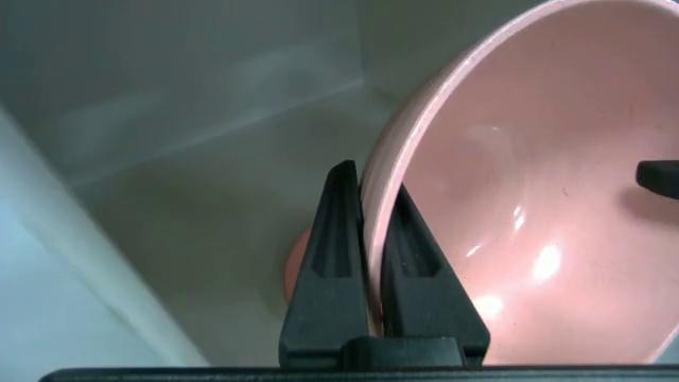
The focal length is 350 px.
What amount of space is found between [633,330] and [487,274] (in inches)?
2.39

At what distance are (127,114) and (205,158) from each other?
0.361 ft

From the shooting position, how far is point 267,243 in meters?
0.373

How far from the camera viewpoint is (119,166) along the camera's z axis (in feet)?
1.568

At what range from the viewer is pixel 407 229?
0.087 metres

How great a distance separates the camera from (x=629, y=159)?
144 mm

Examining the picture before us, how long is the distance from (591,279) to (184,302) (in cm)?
31.0

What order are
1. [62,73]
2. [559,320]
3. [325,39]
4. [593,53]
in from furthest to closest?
[325,39], [62,73], [559,320], [593,53]

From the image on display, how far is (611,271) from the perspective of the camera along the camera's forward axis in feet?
0.501

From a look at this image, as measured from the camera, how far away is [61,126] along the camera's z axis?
419 millimetres

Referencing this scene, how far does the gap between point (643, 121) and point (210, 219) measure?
38.0 cm

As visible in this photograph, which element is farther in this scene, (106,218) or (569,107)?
(106,218)

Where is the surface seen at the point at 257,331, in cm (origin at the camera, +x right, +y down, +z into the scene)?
(-6.8, 11.1, 29.3)

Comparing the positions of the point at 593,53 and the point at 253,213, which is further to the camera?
the point at 253,213

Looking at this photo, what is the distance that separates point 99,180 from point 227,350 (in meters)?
0.331

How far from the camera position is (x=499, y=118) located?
0.140 m

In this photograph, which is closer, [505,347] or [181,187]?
[505,347]

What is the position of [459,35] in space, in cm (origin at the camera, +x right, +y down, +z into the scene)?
(13.6, -18.5, 38.7)

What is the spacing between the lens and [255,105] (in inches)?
21.56

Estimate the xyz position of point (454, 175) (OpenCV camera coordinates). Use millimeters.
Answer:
(48, -10, 145)

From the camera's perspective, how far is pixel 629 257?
15.1 cm

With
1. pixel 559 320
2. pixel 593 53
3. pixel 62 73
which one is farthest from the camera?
pixel 62 73
